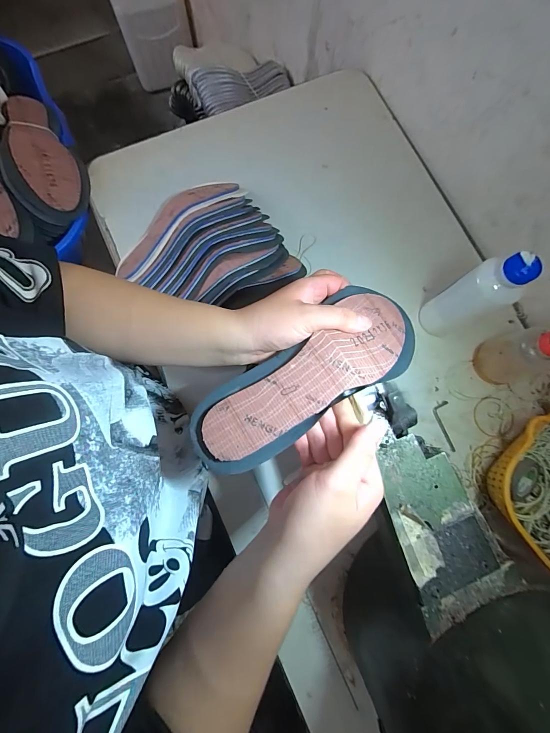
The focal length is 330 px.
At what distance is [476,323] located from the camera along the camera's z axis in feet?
1.567

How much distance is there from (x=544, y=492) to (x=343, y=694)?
0.348m

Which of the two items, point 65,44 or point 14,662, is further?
point 65,44

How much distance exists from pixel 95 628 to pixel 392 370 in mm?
270

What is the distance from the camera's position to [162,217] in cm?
48.7

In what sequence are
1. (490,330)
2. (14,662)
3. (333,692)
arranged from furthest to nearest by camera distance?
(490,330) → (333,692) → (14,662)

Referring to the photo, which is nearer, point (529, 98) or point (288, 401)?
point (288, 401)

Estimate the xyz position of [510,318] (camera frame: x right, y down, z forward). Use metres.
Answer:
(0.351, -0.072, 0.485)

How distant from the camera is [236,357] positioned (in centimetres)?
30.9

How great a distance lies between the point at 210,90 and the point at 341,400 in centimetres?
83.9

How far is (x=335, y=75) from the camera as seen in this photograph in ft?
1.858

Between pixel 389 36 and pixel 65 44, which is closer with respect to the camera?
pixel 389 36

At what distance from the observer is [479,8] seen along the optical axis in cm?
36.1

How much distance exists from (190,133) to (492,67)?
0.429 meters

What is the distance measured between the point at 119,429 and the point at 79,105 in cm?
189.8

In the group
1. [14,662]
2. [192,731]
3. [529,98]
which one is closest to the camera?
[14,662]

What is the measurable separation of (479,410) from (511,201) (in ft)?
0.922

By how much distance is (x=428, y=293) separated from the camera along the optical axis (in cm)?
49.2

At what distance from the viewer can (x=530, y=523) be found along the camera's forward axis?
15.45 inches

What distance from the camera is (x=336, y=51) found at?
603 mm

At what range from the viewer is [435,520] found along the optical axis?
267mm

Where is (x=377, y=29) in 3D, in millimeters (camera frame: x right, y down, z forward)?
(158, -522, 504)

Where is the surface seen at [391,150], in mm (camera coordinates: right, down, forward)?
(193, -356, 537)
